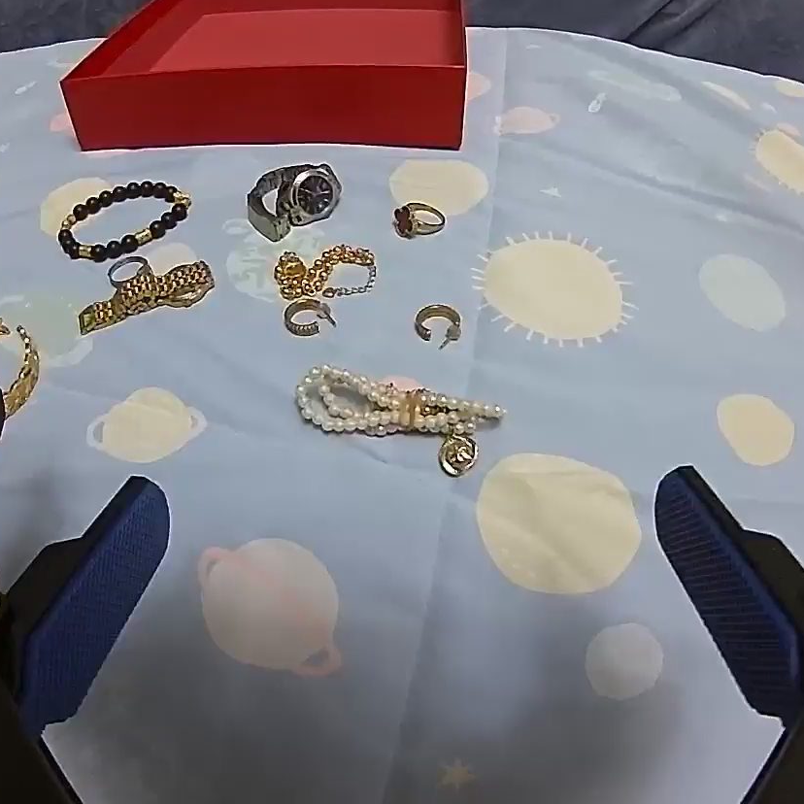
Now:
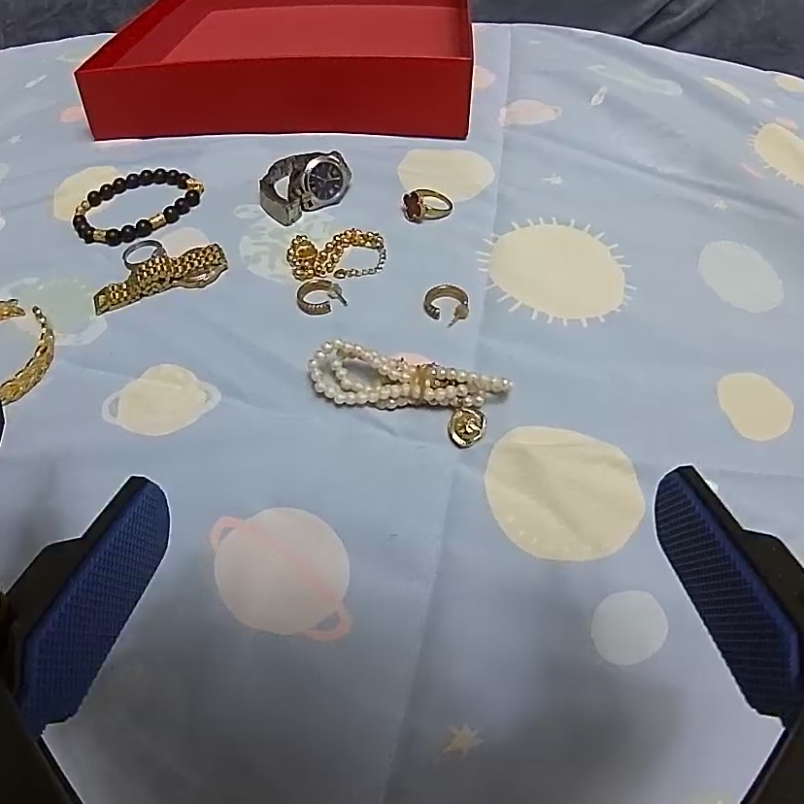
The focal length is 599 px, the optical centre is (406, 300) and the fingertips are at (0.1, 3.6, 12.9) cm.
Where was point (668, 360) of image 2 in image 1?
[667, 382]
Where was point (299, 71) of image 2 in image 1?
[288, 80]
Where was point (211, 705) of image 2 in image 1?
[201, 740]
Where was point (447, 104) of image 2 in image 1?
[440, 113]
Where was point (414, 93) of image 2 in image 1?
[406, 102]
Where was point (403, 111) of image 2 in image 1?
[395, 120]
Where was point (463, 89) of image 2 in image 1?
[457, 97]
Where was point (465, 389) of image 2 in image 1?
[456, 416]
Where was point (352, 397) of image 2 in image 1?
[341, 424]
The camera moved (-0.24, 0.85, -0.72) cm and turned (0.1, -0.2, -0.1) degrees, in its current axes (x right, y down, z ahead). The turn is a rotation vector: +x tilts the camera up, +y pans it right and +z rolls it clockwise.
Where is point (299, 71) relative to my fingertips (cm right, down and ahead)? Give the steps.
Match in image 1: (288, 80)
Lens distortion: too large to triangulate
Depth by eye ≈ 30.9 cm
Right of the camera ≈ -5.9 cm
Down from the camera ≈ -12.6 cm
From the fingertips = (right, down, depth) - fingertips = (-5.9, -12.6, 30.9) - (0.1, 3.6, 12.9) = (-6.0, -16.2, 18.0) cm
Would closing now pinch that exact spot? no
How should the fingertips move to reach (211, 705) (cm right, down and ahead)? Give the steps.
Match in image 1: (201, 740)
Lens distortion: too large to triangulate
Depth by eye ≈ 13.4 cm
Right of the camera ≈ -5.5 cm
Down from the camera ≈ 11.4 cm
From the fingertips = (right, down, depth) - fingertips = (-5.5, 11.4, 13.4) - (0.1, 3.6, 12.9) = (-5.6, 7.8, 0.5) cm
Would closing now pinch that exact spot? no
